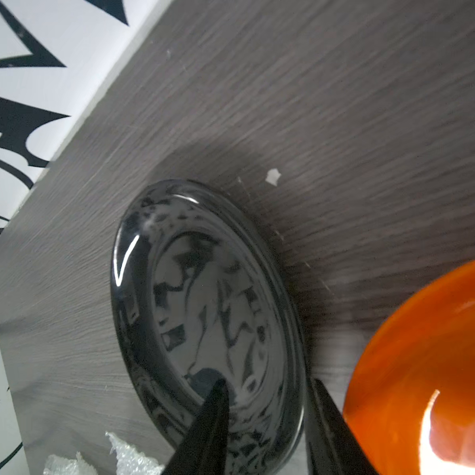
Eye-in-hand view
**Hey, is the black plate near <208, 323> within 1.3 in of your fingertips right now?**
No

